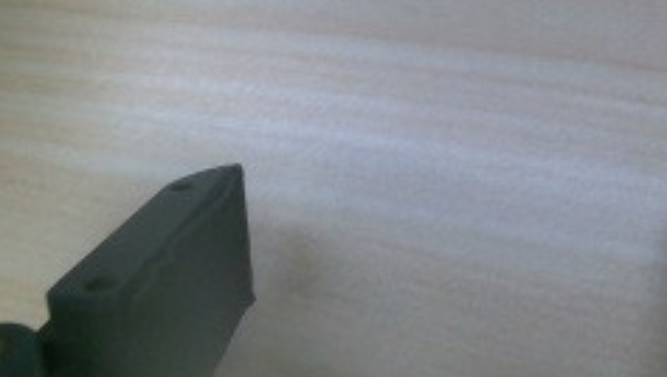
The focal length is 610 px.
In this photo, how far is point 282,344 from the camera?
11.1 cm

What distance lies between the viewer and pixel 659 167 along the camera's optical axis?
0.332 ft

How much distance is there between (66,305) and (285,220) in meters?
0.054

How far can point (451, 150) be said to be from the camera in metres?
0.112

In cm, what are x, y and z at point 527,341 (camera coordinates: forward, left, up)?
(10.0, -3.3, -2.6)

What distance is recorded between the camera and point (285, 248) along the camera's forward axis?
116 mm

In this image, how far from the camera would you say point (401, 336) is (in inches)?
4.19

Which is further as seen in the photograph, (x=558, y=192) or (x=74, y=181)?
(x=74, y=181)

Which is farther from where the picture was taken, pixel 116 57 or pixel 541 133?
pixel 116 57

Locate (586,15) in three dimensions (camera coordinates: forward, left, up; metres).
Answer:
(0.112, -0.049, 0.034)

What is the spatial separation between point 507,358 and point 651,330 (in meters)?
0.024

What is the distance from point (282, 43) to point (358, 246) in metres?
0.044

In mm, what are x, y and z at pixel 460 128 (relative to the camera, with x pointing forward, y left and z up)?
(113, -24, 11)

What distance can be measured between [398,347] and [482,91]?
0.161 feet

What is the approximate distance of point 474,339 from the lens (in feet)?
0.334

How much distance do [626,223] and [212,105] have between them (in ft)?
0.266

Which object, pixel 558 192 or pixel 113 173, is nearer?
pixel 558 192

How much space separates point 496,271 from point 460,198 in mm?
15

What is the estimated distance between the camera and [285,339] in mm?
111

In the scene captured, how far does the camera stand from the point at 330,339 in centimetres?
11.0

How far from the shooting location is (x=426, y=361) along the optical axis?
0.338 ft
